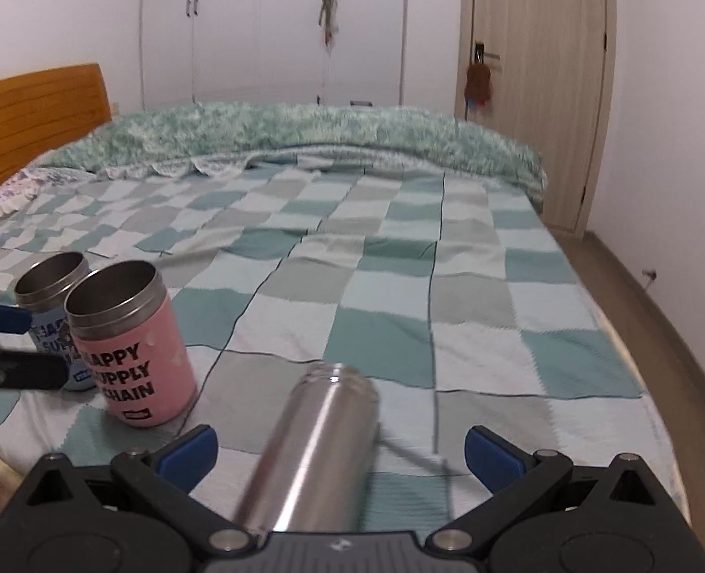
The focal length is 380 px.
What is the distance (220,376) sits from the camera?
0.307 metres

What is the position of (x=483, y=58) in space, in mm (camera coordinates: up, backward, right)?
(1291, -1745, 718)

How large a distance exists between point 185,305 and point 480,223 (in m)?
0.487

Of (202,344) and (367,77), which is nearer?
(202,344)

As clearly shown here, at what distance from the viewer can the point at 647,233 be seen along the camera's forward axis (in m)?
1.438

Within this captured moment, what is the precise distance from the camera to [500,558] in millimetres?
44

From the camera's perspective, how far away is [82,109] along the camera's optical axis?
5.047ft

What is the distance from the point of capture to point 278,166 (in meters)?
0.960

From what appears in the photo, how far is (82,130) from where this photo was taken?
157.1 centimetres

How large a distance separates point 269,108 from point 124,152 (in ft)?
1.777

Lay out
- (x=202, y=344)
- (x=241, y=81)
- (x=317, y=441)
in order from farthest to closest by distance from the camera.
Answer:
(x=241, y=81) → (x=202, y=344) → (x=317, y=441)

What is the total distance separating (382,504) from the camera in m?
0.206

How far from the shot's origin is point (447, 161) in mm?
945

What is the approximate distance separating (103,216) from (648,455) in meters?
0.971

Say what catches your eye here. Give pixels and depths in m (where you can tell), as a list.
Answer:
- plain silver cup [314, 443]: 0.196 m
- wooden headboard [10, 119]
- pink cup [130, 343]: 0.215 m
- door [536, 88]: 1.761 m
- green patterned duvet [291, 134]: 1.005 m

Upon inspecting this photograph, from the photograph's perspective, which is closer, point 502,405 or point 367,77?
point 502,405

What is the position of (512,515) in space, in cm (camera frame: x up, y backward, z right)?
(-4.2, -5.8, 3.1)

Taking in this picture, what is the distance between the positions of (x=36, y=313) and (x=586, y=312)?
21.91 inches
